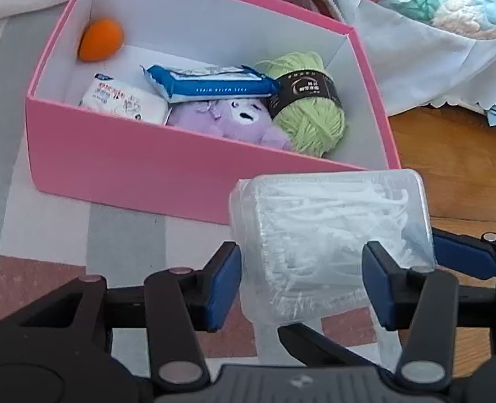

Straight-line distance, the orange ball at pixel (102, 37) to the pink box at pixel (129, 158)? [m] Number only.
0.18
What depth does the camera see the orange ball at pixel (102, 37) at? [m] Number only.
0.37
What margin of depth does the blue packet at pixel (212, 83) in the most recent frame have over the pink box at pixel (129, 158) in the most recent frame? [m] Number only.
0.09
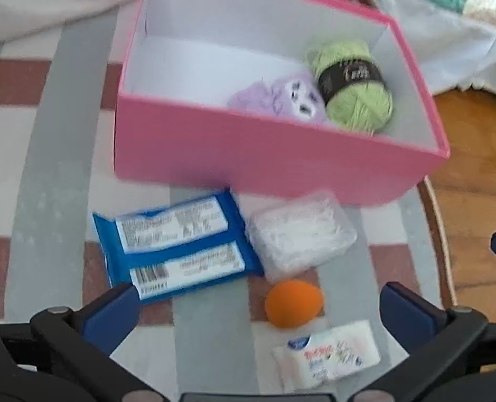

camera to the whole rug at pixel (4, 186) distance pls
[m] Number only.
0.29
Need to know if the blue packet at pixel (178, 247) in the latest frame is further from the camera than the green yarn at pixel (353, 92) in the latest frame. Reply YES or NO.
NO
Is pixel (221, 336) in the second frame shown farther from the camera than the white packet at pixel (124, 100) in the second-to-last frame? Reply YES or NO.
NO
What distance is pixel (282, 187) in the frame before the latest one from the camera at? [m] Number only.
0.16
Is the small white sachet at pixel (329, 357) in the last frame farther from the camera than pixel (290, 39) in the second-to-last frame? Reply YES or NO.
NO
